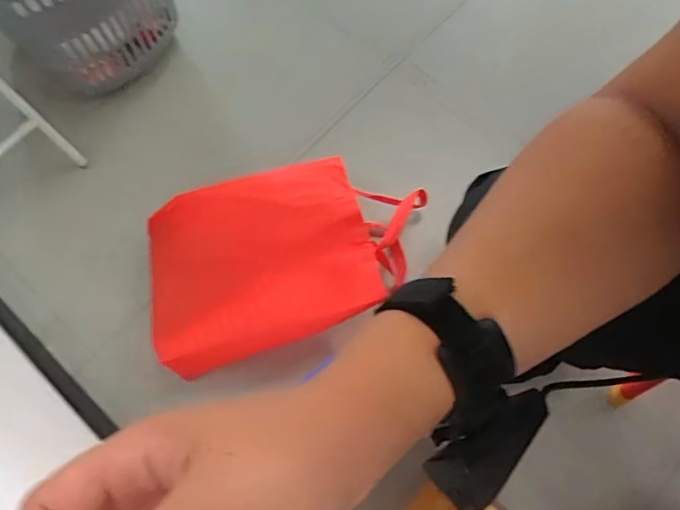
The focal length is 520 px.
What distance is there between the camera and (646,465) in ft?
2.684

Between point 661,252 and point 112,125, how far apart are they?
1.098 meters

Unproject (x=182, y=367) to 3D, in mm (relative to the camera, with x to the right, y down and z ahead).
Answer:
(-242, 174, 803)

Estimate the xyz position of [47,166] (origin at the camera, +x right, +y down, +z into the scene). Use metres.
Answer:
(-0.556, -0.168, 0.988)

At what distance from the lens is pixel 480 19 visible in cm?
128.2

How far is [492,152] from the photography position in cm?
121.8

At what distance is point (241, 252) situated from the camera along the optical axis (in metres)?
0.846

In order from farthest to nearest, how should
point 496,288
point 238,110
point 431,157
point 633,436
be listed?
point 238,110 → point 431,157 → point 633,436 → point 496,288

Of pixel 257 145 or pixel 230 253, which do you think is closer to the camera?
pixel 230 253

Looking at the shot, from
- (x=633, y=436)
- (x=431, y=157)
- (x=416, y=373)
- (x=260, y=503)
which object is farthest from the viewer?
(x=431, y=157)

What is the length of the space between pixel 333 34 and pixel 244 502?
47.92 inches

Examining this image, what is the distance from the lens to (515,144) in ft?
4.023

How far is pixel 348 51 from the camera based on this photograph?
1.303 meters

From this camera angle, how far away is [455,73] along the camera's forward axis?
1.154 meters

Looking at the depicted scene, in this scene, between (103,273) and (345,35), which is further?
(345,35)

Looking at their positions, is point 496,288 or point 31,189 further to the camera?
point 31,189

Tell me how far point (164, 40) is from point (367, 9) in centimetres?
52.6

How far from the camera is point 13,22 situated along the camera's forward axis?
0.825 m

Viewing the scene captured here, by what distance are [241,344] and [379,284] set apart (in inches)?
8.96

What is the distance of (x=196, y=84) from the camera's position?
3.931 ft

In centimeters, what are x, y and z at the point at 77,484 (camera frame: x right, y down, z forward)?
(-10.1, 8.8, 20.0)

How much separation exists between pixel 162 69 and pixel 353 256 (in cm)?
64.0

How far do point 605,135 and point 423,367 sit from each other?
19.0 centimetres
